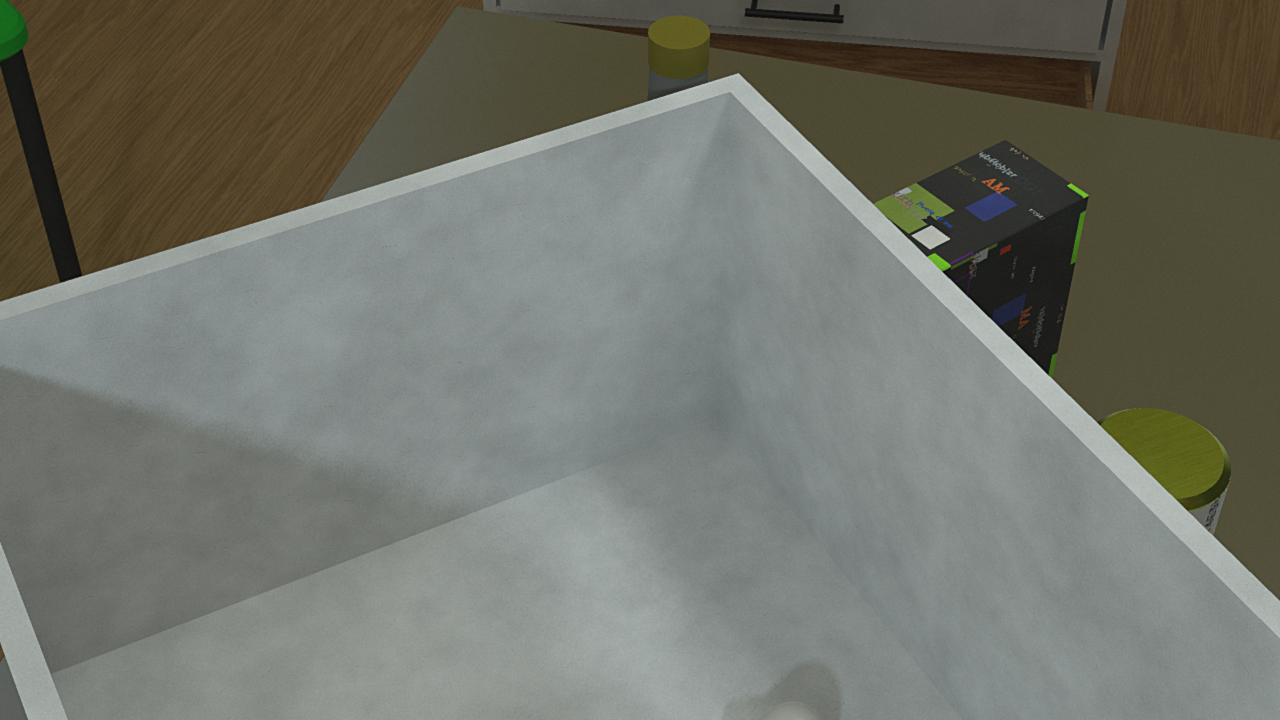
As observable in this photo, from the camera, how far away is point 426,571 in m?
0.95

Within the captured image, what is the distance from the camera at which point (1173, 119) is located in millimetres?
2711

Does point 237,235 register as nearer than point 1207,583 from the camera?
No

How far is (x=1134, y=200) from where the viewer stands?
1184mm

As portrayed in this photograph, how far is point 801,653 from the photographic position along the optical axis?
0.91 m

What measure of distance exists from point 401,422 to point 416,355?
41 millimetres

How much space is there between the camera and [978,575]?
0.82m

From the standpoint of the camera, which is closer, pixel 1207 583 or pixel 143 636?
pixel 1207 583

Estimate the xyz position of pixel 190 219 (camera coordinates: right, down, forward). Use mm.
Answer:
(-611, -191, 2542)

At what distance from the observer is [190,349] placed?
2.706ft

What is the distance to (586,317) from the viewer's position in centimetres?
93.4

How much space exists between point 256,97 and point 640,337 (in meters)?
1.92

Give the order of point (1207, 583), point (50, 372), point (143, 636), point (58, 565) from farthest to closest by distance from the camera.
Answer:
point (143, 636) > point (58, 565) > point (50, 372) > point (1207, 583)

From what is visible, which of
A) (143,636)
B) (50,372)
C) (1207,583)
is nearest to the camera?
(1207,583)

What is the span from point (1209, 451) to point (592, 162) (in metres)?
0.31

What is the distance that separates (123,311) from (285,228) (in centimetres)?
7.7

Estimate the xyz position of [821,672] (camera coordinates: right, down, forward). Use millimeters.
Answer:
(88, 151, 905)

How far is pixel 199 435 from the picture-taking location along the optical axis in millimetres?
858

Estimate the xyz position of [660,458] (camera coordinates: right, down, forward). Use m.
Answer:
(0.011, 0.053, 1.012)

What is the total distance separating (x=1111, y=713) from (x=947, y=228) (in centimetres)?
26.0

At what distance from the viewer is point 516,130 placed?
124.1 cm

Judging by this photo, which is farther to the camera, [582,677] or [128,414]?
[582,677]

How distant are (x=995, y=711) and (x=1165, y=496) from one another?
0.20 m
